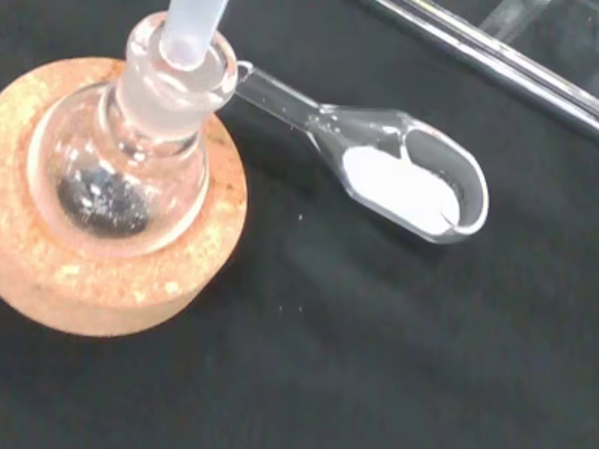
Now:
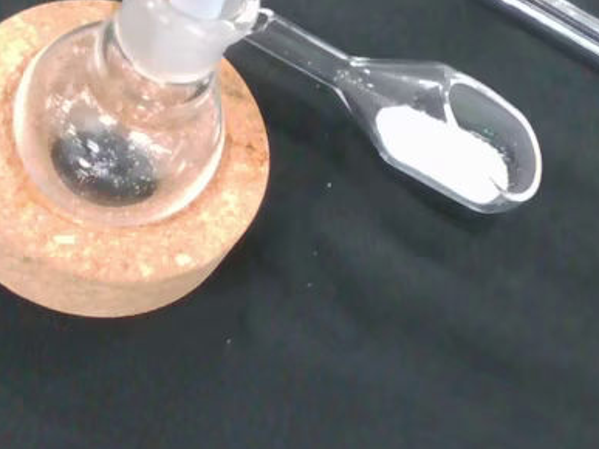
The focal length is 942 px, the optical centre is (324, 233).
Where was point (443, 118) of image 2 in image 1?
[401, 158]
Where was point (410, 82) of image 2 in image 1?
[373, 128]
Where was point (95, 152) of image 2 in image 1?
[97, 194]
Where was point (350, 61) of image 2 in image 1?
[320, 108]
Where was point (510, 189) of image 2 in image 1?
[459, 223]
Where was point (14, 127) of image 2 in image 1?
[27, 172]
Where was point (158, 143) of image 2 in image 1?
[151, 185]
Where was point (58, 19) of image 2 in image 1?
[65, 76]
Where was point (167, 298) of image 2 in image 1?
[157, 319]
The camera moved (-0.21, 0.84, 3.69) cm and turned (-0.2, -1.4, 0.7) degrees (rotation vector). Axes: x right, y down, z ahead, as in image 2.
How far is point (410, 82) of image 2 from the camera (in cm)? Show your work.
In image 1: (373, 128)
Lens distortion: small
Corrected for the turn = (373, 128) rotated by (0.2, 1.4, -0.7) degrees = (395, 124)
Shift in y = 124 − 82 = 42 px
Pixels from centre = 124 − 233 = -109 px
Depth = (focal length × move down − pixels from centre × move ahead) / shift = (942 × 0.84 − (-109) × 3.69) / 42 = (791.28 − (-402.21)) / 42 = 1193.49 / 42 = 28.4 cm
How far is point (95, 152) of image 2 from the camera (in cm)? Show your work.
In image 1: (97, 194)
Lens distortion: small
Corrected for the turn = (97, 194) rotated by (0.2, 1.4, -0.7) degrees = (121, 194)
Shift in y = 194 − 152 = 42 px
Pixels from centre = 194 − 233 = -39 px
Depth = (focal length × move down − pixels from centre × move ahead) / shift = (942 × 0.84 − (-39) × 3.69) / 42 = (791.28 − (-143.91)) / 42 = 935.19 / 42 = 22.3 cm
